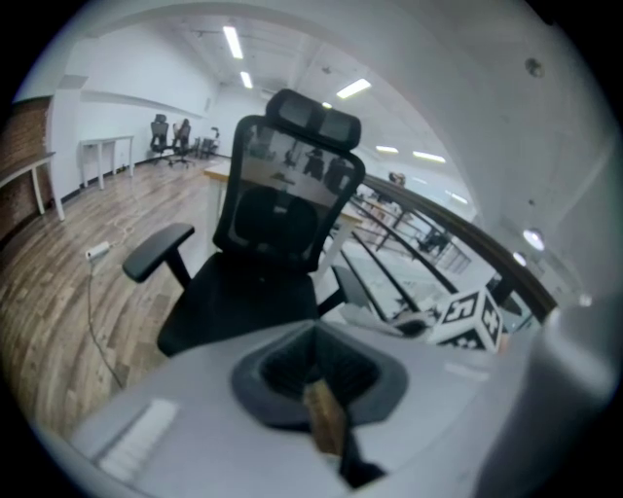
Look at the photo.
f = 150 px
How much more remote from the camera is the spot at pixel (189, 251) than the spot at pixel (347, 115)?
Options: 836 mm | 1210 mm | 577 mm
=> 577 mm
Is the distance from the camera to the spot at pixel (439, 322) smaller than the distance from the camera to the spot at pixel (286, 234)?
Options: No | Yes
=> Yes
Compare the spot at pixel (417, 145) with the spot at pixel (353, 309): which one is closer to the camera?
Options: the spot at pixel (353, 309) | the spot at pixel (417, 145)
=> the spot at pixel (353, 309)
